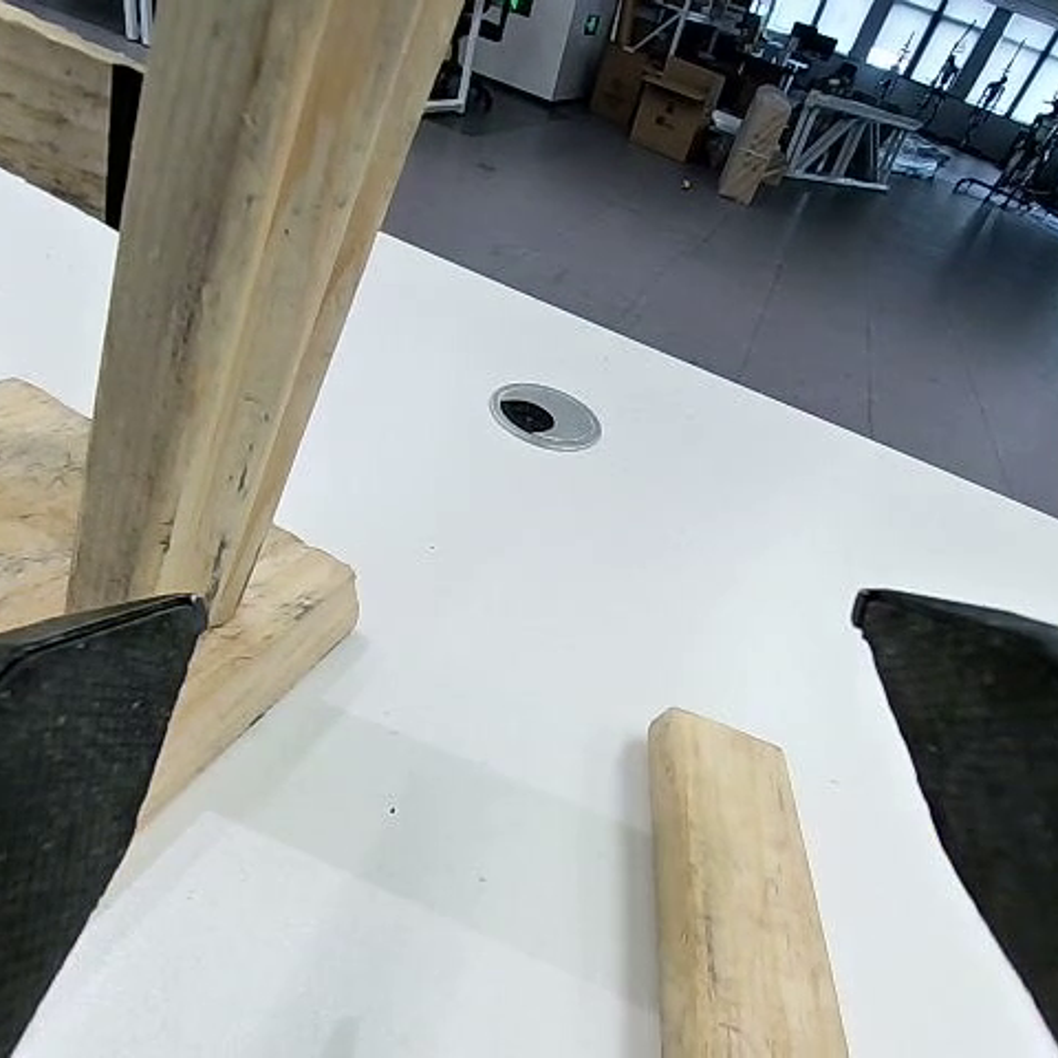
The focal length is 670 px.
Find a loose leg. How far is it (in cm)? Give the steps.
Pixel: (739, 882)
Edge pixels: (654, 888), (813, 881)
Size in the image = √((813 - 654)² + (888 - 881)²) = 159 px
True size ≈ 3.8 cm
Depth = focal length × true size / size in the image = 670 × 3.8 / 159 = 16.0 cm
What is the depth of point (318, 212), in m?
0.098
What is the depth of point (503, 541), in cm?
26.1
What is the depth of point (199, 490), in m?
0.121
